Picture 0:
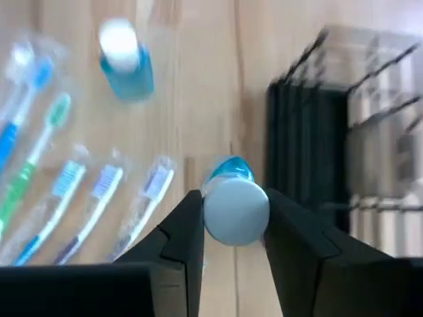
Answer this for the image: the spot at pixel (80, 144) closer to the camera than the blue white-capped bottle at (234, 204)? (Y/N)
N
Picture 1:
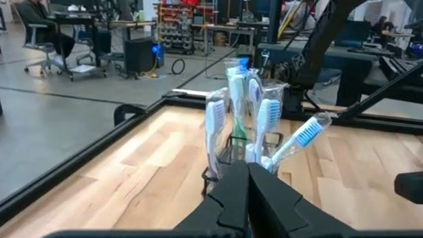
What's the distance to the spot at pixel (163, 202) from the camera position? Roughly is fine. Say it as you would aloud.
forty-two centimetres
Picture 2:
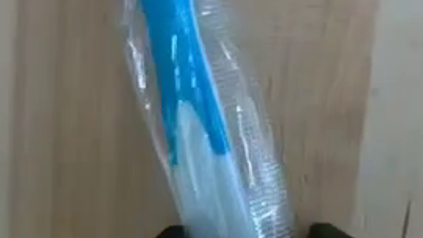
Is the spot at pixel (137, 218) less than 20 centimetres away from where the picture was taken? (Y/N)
Y
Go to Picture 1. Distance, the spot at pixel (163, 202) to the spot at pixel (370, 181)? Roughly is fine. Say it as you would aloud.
thirty-seven centimetres
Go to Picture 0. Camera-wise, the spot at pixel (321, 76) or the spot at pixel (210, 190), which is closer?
the spot at pixel (210, 190)
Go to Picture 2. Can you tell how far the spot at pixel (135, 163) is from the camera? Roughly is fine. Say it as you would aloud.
nine centimetres
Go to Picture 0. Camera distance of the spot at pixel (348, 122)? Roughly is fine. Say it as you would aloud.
twenty-eight centimetres
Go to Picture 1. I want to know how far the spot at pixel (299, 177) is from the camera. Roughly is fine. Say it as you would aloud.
forty-nine centimetres
